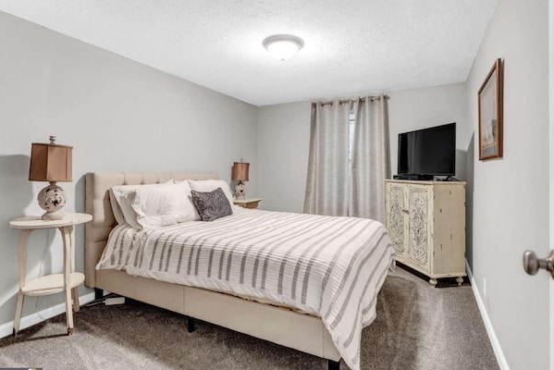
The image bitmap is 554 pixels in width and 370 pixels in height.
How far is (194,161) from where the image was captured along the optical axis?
3960 millimetres

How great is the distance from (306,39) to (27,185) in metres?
2.55

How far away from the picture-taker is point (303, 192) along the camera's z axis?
4.97 meters

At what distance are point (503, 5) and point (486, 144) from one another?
937 mm

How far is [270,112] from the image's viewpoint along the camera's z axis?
523 cm

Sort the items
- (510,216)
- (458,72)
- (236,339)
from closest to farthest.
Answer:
1. (510,216)
2. (236,339)
3. (458,72)

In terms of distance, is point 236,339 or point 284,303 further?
point 236,339

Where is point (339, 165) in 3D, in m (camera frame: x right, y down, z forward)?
(0.97, -0.30, 4.64)

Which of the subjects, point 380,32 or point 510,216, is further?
point 380,32

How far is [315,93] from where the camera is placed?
176 inches

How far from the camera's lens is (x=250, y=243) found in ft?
6.63

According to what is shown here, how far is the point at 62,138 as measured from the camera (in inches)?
101

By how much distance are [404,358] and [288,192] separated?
3.44m

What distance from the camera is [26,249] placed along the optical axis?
2.26m

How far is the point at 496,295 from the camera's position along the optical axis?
201 centimetres

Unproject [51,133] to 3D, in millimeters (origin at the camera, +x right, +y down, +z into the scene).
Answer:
(-1838, -417, 2475)

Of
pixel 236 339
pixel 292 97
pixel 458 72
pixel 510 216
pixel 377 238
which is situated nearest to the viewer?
pixel 510 216

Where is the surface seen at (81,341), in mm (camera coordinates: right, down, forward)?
(-1359, 1093, 2090)

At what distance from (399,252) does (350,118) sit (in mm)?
2076

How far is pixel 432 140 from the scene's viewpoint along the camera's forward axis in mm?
3538

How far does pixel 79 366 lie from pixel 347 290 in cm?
168

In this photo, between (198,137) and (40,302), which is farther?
(198,137)

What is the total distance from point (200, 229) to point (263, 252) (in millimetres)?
845
